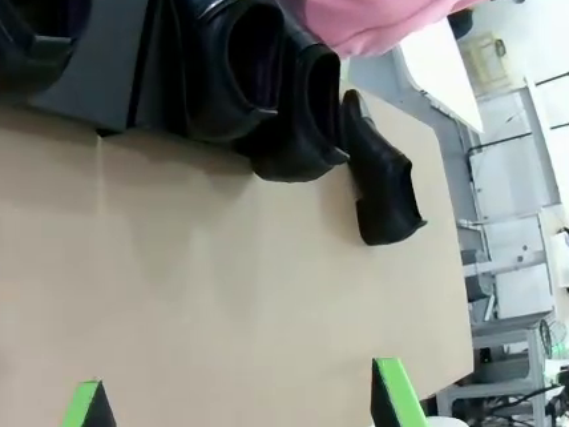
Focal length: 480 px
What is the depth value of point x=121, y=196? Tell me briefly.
The z-distance from the camera to point x=121, y=196 is 46.2 cm.
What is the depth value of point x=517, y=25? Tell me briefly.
The z-distance from the camera to point x=517, y=25 is 396.6 cm.
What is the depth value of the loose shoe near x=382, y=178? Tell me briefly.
The z-distance from the camera to the loose shoe near x=382, y=178 is 75.3 cm.
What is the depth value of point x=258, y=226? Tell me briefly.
The z-distance from the camera to point x=258, y=226 is 60.3 cm.
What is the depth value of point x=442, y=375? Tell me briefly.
The z-distance from the camera to point x=442, y=375 is 91.2 cm.
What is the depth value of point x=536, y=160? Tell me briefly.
The z-distance from the camera to point x=536, y=160 is 381.6 cm.
